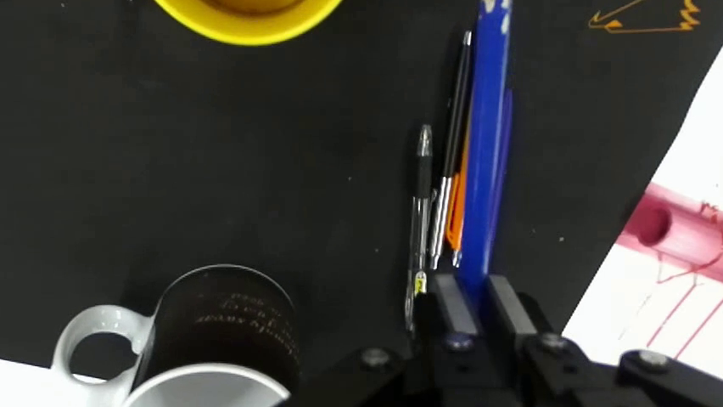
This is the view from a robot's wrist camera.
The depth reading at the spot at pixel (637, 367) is 117 mm.
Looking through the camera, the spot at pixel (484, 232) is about 157 mm away.
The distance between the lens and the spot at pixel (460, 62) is 314 mm.
